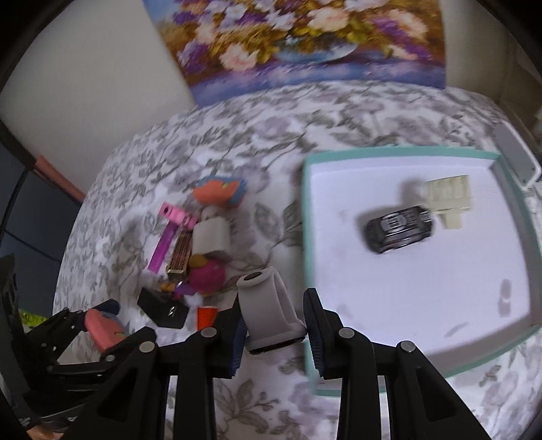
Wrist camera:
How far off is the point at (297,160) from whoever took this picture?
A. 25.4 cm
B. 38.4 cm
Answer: A.
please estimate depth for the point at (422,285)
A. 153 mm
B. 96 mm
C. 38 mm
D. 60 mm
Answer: A.
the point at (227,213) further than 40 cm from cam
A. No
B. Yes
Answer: A.
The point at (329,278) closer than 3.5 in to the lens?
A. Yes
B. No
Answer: B.
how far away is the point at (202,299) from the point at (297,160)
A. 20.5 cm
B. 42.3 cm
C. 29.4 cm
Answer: A.
